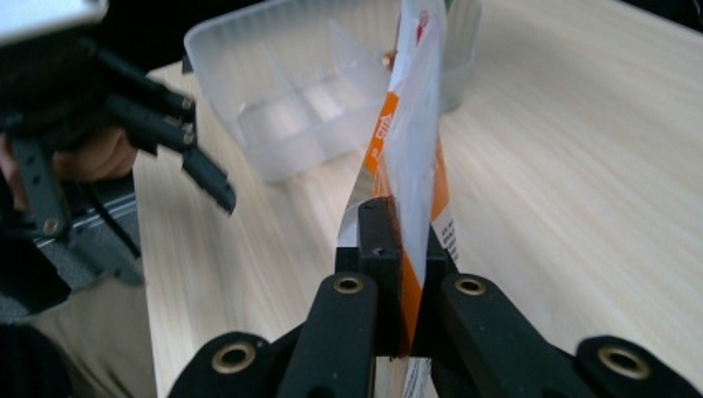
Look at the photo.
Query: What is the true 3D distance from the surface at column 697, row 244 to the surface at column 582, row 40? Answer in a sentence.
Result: Measured point to point, the surface at column 697, row 244 and the surface at column 582, row 40 are 26.8 centimetres apart.
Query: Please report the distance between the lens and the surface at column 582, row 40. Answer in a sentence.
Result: The depth of the surface at column 582, row 40 is 40.7 centimetres.
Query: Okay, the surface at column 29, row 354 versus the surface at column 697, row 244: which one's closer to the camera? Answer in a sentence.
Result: Between the surface at column 29, row 354 and the surface at column 697, row 244, the one closer to the camera is the surface at column 697, row 244.
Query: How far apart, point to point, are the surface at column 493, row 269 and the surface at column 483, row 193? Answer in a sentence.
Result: The distance of the surface at column 493, row 269 from the surface at column 483, row 193 is about 6.8 centimetres.
